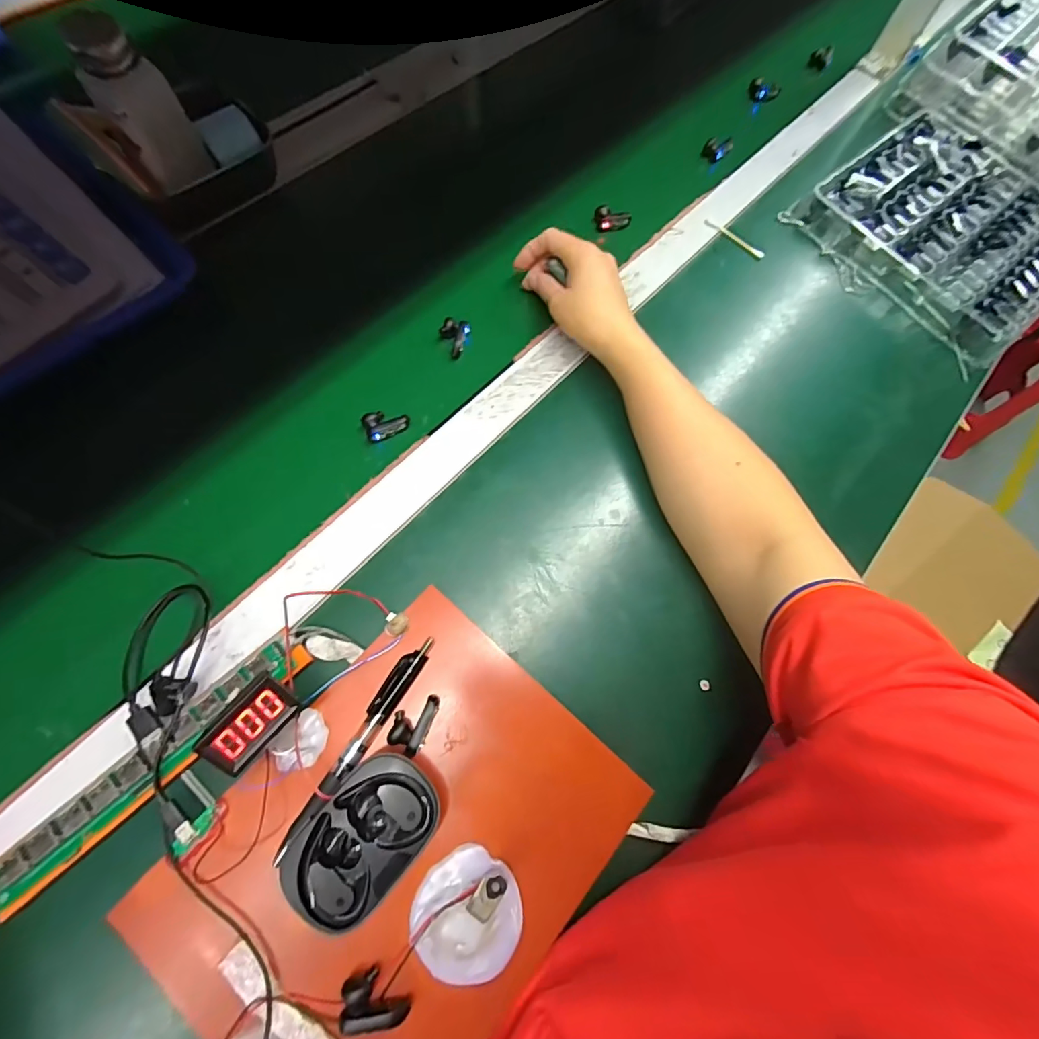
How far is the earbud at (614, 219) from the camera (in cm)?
49.0
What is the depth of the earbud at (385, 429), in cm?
39.9
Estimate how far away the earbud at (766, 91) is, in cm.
58.5
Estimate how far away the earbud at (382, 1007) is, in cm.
25.5
